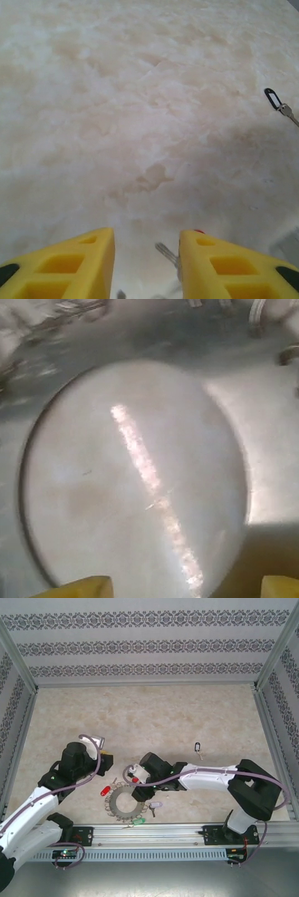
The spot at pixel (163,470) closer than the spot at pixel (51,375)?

Yes

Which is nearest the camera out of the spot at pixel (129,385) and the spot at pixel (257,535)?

spot at pixel (257,535)

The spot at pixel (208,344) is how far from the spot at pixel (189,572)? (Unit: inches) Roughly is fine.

3

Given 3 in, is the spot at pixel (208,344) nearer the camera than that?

No

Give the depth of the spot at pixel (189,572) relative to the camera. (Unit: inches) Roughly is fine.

5

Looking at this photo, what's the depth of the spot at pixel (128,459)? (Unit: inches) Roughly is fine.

6

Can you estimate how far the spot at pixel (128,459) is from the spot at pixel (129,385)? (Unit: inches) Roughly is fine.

1

